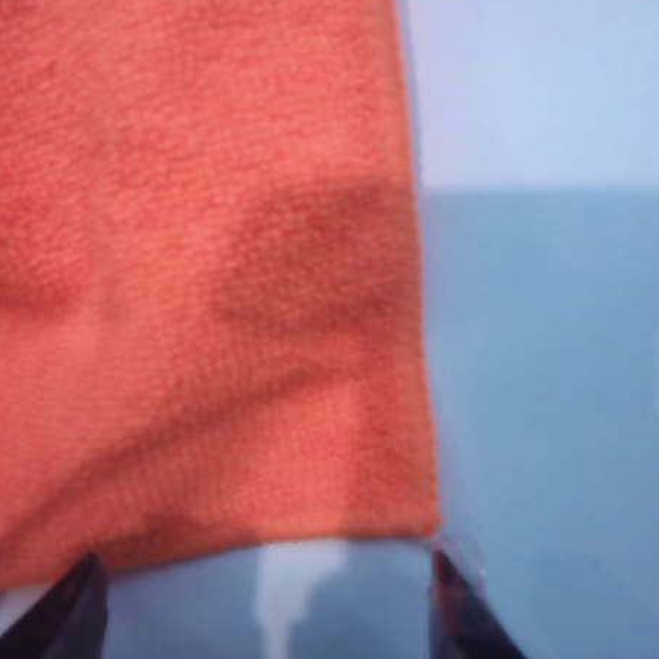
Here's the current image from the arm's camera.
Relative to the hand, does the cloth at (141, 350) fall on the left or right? left
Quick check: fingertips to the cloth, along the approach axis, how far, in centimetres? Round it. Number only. 3
